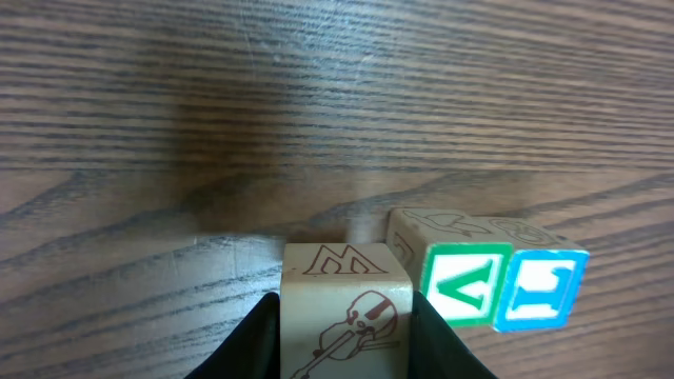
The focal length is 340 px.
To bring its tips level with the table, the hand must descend 0.031 meters.
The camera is 0.111 meters above the table.
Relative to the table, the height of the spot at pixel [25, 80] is 0.000 meters.
